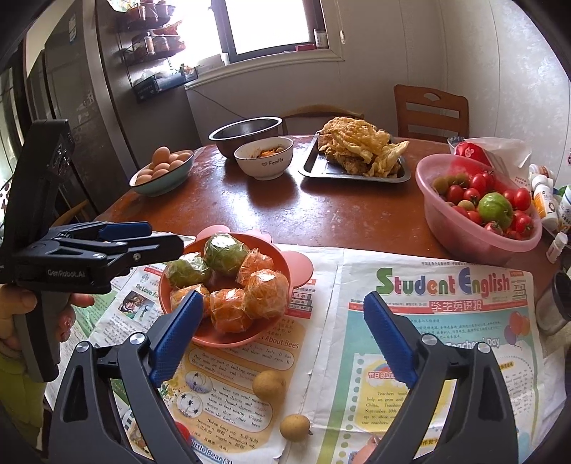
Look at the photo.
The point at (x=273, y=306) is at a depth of 16.5 cm.
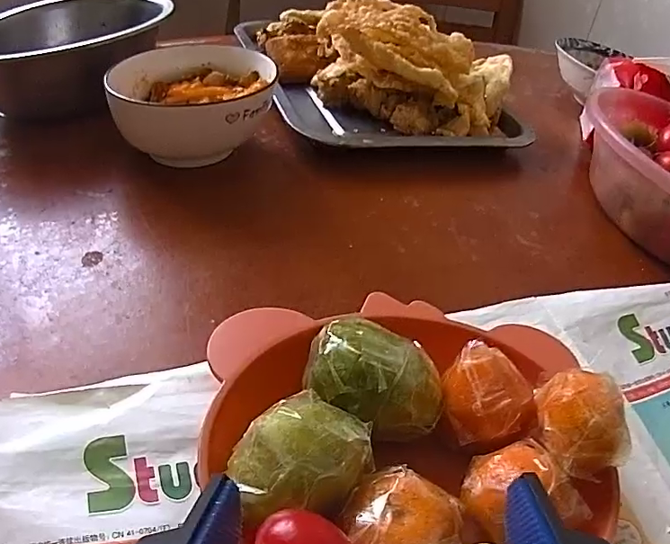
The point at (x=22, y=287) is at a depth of 26.0 cm.
